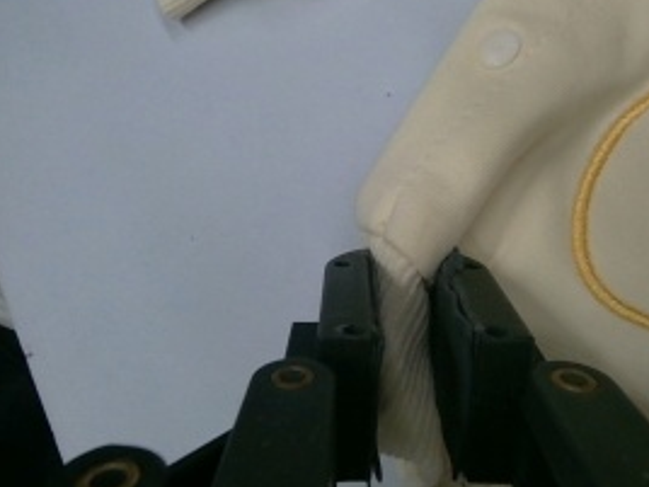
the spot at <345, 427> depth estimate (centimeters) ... 7.2
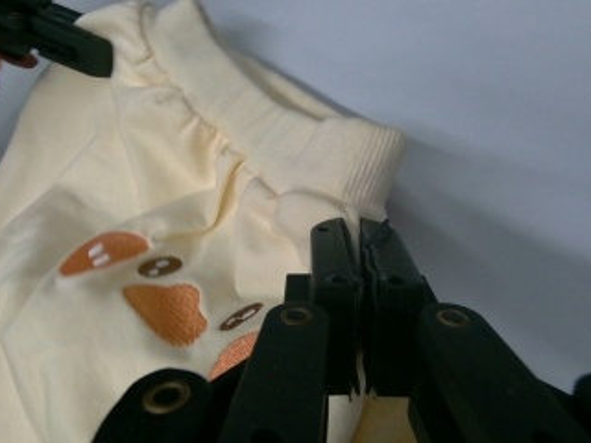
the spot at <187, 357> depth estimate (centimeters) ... 10.2
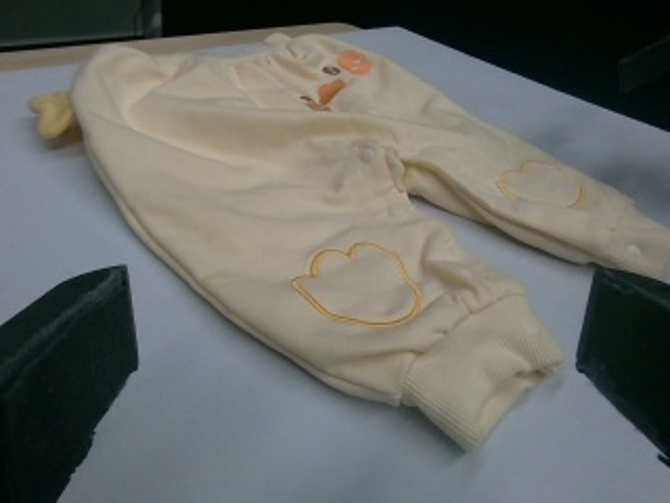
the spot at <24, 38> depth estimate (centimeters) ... 143.2
